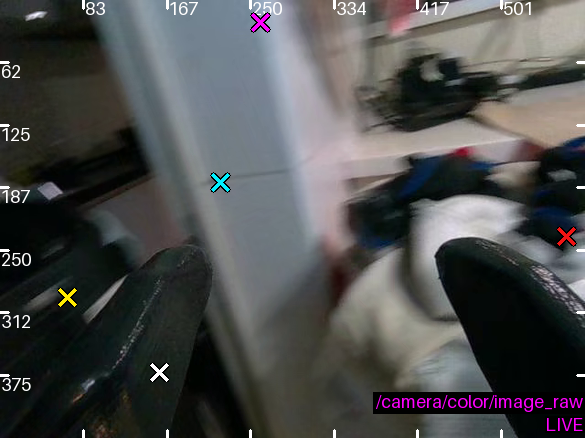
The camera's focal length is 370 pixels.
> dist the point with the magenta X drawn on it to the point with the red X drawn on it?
Approx. 13.5 inches
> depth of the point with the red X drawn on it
Approx. 10.6 inches
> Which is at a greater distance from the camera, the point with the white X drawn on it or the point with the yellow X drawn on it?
The point with the yellow X drawn on it
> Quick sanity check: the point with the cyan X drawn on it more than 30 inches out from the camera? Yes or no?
No
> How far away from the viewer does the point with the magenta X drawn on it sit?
Approx. 15.2 inches
